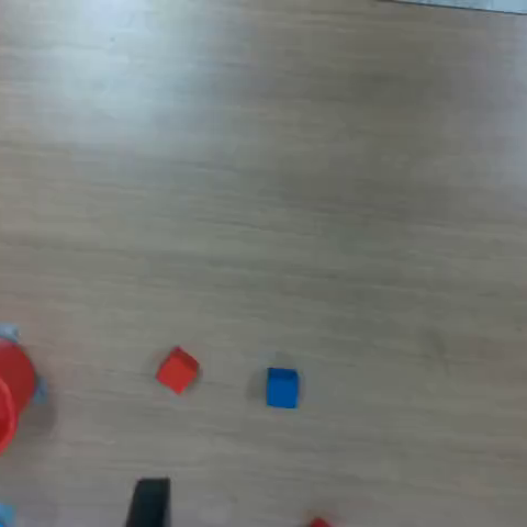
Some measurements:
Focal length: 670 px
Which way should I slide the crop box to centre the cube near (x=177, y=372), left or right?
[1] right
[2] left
2
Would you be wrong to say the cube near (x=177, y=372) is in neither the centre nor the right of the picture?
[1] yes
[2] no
2
